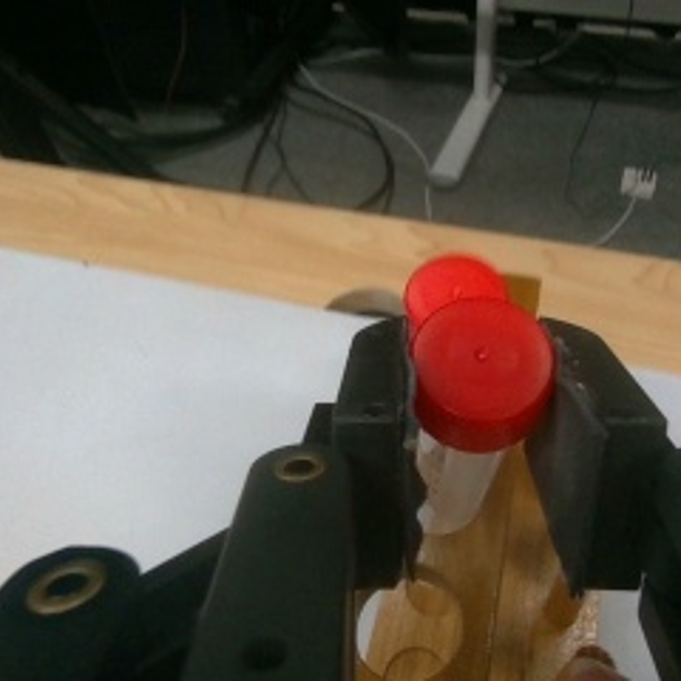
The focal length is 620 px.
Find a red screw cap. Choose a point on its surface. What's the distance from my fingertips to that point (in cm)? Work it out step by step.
Where the fingertips would meet: pixel (458, 386), depth ~ 11.2 cm
Red screw cap: pixel (480, 347), depth ~ 8.6 cm
Forward = object depth - fingertip depth = 8.6 - 11.2 = -2.6 cm
Right of the fingertips ~ 0.1 cm
Down from the fingertips ~ -0.7 cm
Total distance = sqrt(forward**2 + right**2 + down**2) = sqrt((-2.6)**2 + 0.1**2 + (-0.7)**2) = 2.7 cm
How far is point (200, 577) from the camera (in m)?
0.07
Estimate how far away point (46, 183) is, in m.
0.41
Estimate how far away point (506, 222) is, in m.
1.32
